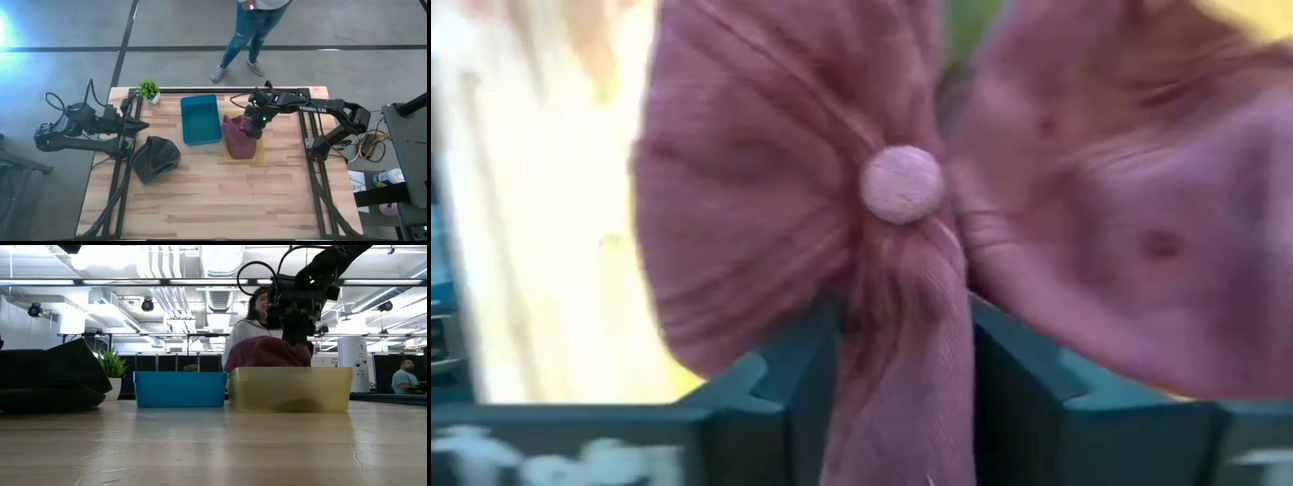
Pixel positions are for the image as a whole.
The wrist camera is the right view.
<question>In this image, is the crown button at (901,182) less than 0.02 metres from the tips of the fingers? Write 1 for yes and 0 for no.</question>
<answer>0</answer>
